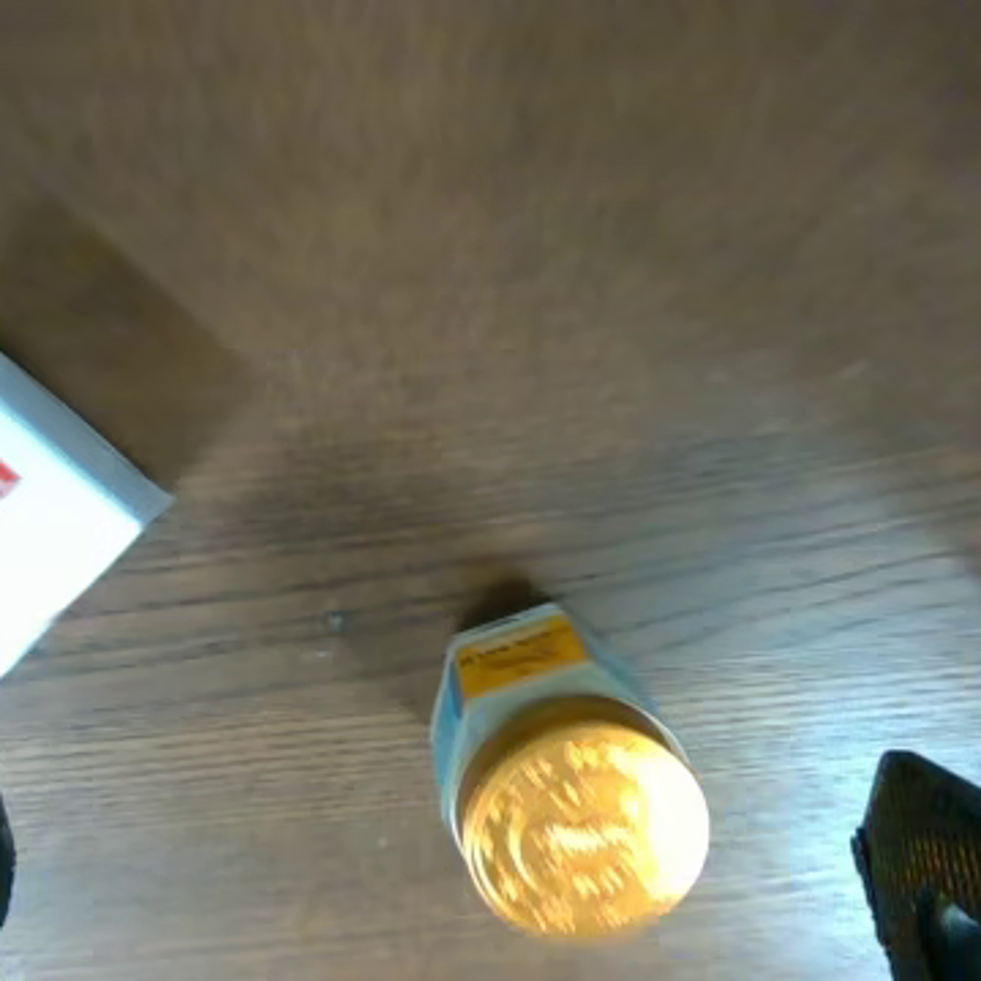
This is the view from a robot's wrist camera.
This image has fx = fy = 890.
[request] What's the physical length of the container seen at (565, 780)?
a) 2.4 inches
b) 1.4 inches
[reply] a
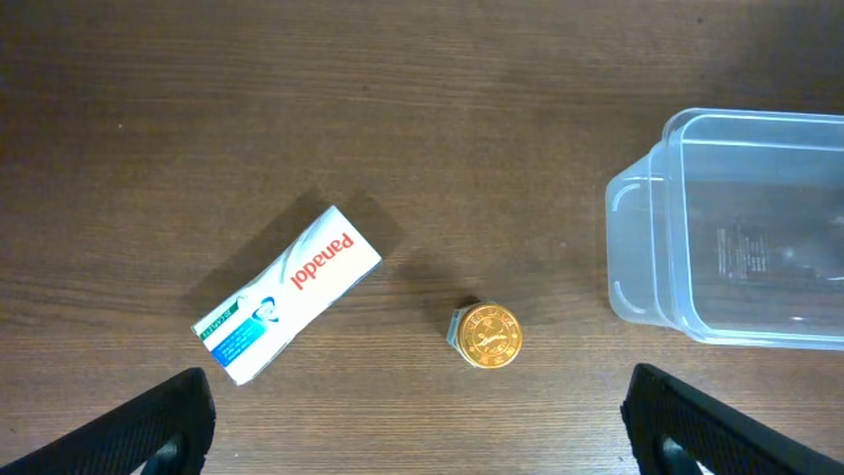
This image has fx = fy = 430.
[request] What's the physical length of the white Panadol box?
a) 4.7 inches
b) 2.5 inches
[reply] a
